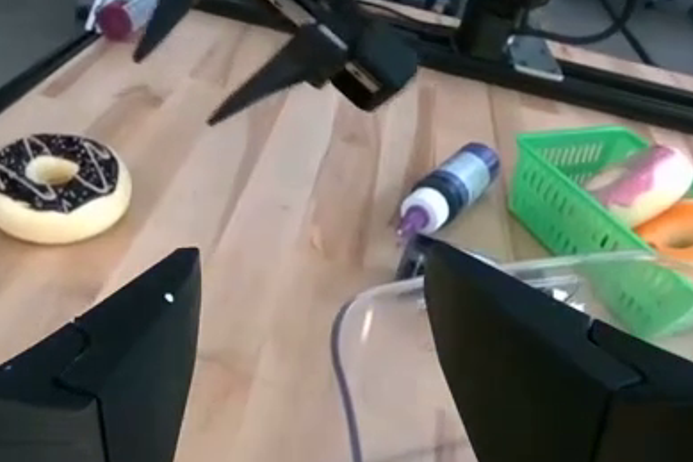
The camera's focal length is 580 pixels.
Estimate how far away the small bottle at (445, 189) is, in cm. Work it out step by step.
Real size ≈ 3.3 cm
Opposite edges: (432, 172), (462, 212)
Apparent size = √((462 - 432)² + (212 - 172)²) = 50 px
Distance from the camera = focal length · real size / apparent size = 580 · 3.3 / 50 = 38.3 cm
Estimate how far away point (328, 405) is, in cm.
27.4
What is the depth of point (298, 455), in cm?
25.1
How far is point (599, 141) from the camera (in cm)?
41.0
